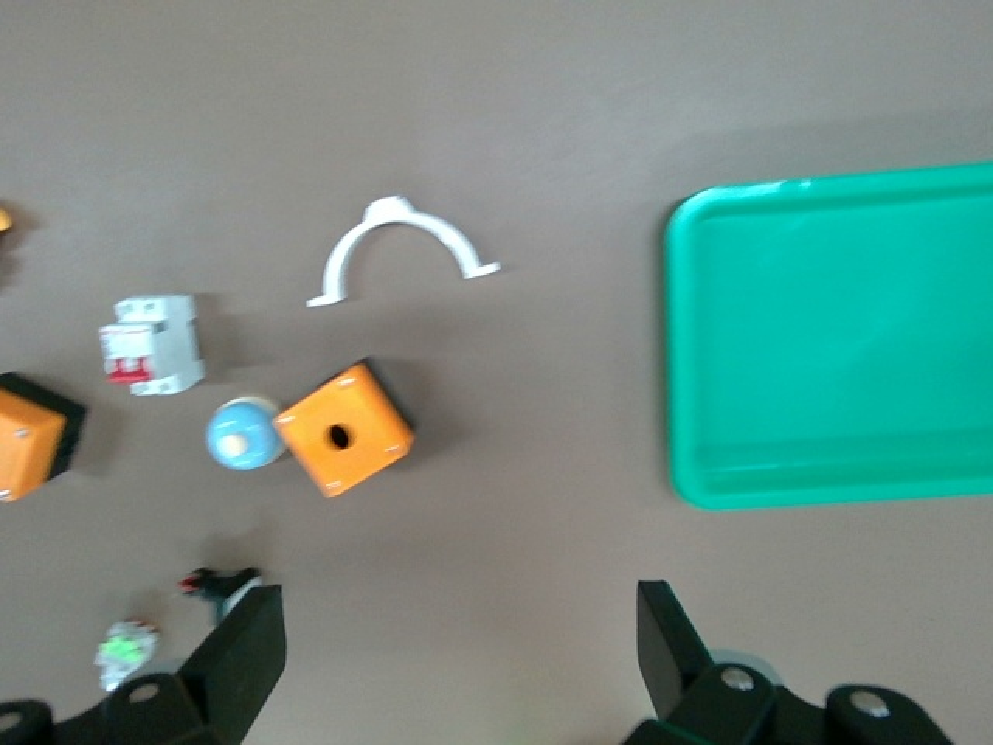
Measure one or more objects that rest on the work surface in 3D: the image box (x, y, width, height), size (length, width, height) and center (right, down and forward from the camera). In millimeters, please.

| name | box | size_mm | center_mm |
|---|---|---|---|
| white circuit breaker | [99, 295, 104, 101] | [78, 46, 63] | [-275, -24, 485] |

